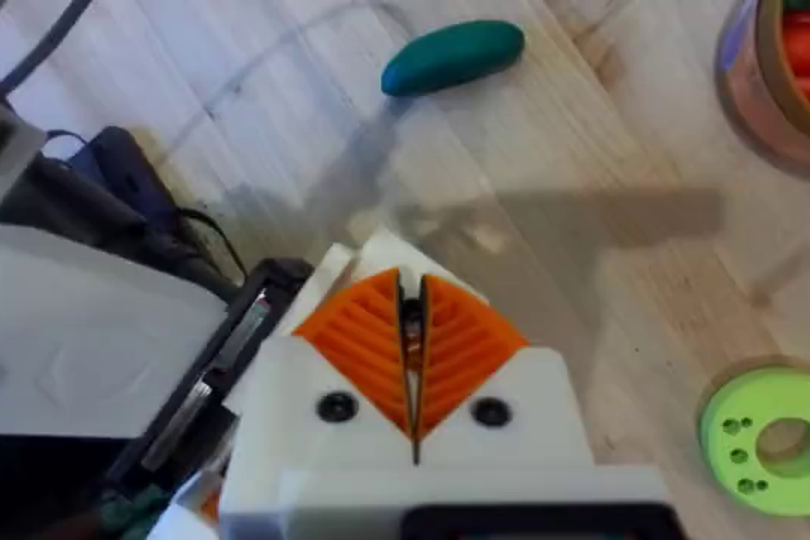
The dark green vegetable is approximately 3.5 cm in width.
The bright-green disc at (780, 435) and the orange-brown bucket at (752, 104) sit about 20.8 cm from each other.
A ruler laid along the dark green vegetable would read about 9.1 cm.
In this photo, of the orange-brown bucket and the bright-green disc, the more distant one is the bright-green disc.
